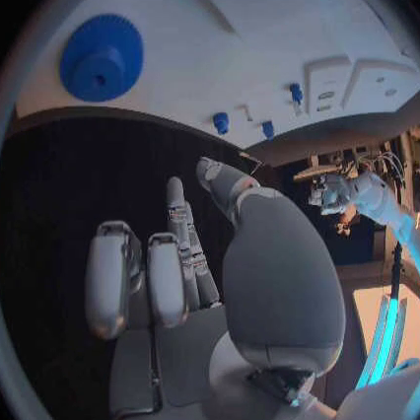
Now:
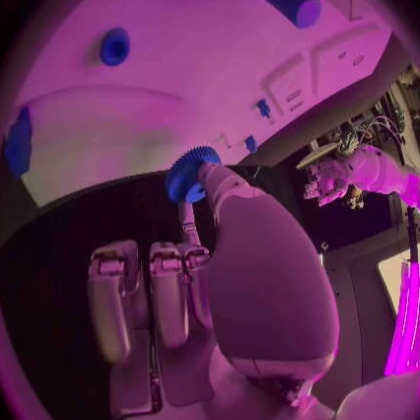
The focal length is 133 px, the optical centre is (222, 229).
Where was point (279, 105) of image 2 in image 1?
[310, 98]
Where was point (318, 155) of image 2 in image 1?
[318, 172]
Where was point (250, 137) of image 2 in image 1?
[269, 123]
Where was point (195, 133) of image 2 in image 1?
[221, 88]
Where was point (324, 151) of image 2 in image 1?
[324, 170]
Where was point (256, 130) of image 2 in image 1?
[277, 117]
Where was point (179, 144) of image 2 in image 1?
[200, 93]
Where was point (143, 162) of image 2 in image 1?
[153, 97]
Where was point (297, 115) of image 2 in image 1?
[318, 120]
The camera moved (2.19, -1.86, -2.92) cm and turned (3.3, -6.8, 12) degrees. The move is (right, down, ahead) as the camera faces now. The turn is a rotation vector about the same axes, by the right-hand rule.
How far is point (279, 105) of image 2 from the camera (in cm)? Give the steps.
In image 1: (310, 98)
Lens distortion: too large to triangulate
Depth: about 15.4 cm
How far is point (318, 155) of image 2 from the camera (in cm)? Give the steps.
In image 1: (318, 172)
Lens distortion: too large to triangulate
Depth: about 113.4 cm
